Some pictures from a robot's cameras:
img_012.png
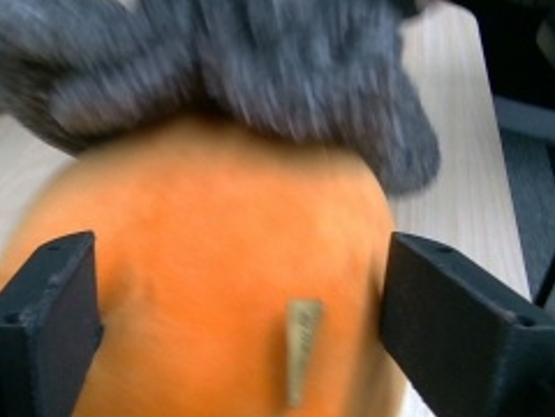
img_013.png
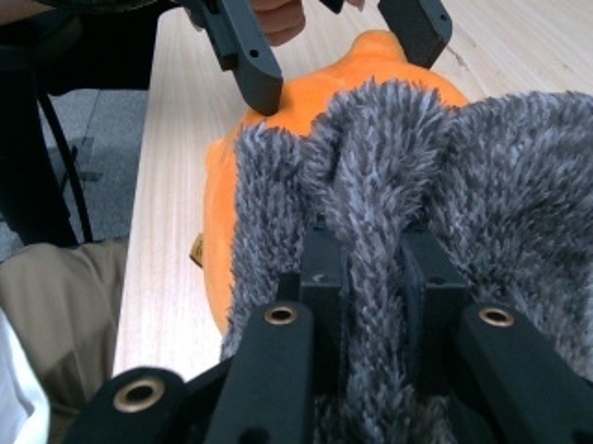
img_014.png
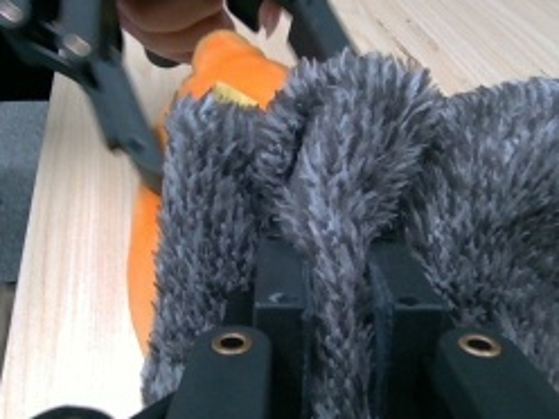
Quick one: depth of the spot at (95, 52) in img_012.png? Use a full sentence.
The depth at the spot at (95, 52) in img_012.png is 11.2 cm.
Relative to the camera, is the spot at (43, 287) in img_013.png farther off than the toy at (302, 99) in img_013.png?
yes
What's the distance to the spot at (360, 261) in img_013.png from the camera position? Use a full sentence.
Relative to the camera, the spot at (360, 261) in img_013.png sits at a depth of 7.9 cm.
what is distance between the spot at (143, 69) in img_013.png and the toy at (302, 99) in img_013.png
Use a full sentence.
In the real scene, the spot at (143, 69) in img_013.png and the toy at (302, 99) in img_013.png are separated by 129.3 cm, point to point.
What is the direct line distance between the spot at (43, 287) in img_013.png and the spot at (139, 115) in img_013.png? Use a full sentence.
The spot at (139, 115) in img_013.png lies at a distance from the spot at (43, 287) in img_013.png of about 138.5 cm.
